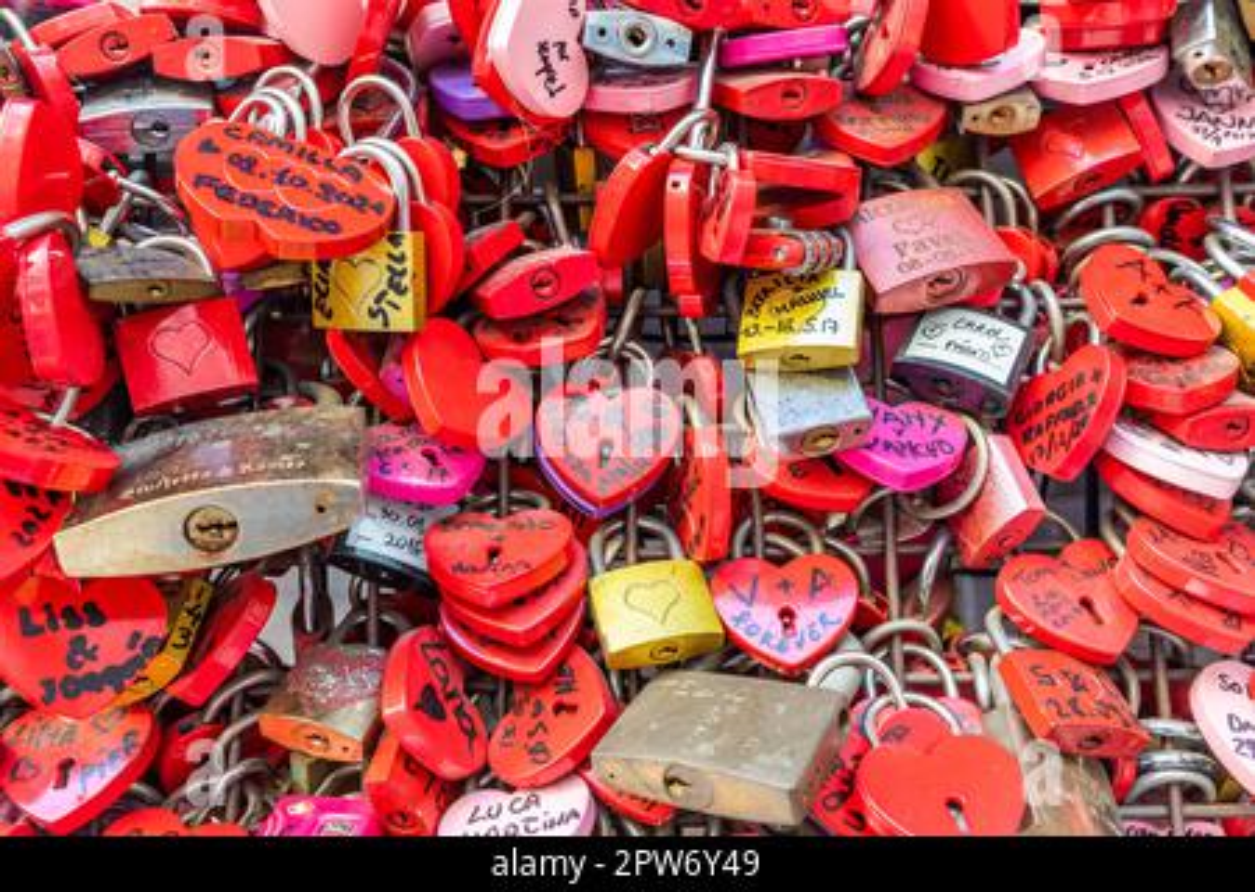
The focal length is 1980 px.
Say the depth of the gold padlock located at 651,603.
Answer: 59.1 cm.
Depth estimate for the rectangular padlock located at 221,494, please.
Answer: 54.7 cm.
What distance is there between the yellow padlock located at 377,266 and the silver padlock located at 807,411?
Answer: 13.5 cm.
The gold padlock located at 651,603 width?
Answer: 3.7 cm.
